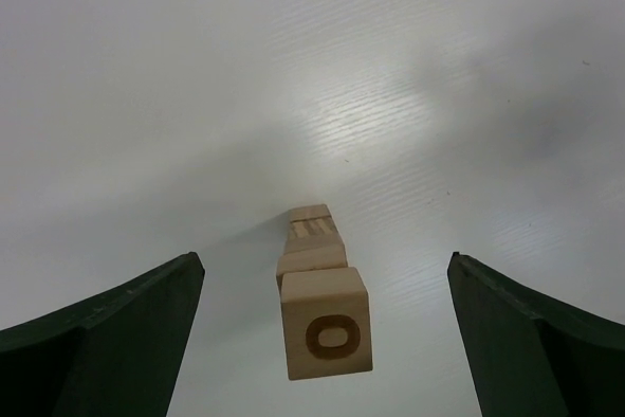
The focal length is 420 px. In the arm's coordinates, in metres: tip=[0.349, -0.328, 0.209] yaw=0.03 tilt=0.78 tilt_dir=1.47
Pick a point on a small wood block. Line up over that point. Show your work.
Small wood block: pixel (307, 212)
Where the gripper would land: (313, 235)
Error right in the image ≈ 0.001 m
Error up in the image ≈ 0.001 m
Image right, in the arm's axes = (cos(yaw), sin(yaw)) = (cos(0.03), sin(0.03)) = (1.000, 0.030)
Image up, in the arm's axes = (-sin(yaw), cos(yaw)) = (-0.030, 1.000)
Move = error right × image right + error up × image up = 0.001 × (1.000, 0.030) + 0.001 × (-0.030, 1.000) = (0.001, 0.001) m
Target = tip + move = (0.349, -0.328) + (0.001, 0.001) = (0.350, -0.327) m
Length of the move = √(0.001² + 0.001²) = 0.001 m
Lined up before the move (within 0.02 m)? 0.001 < 0.02, so yes
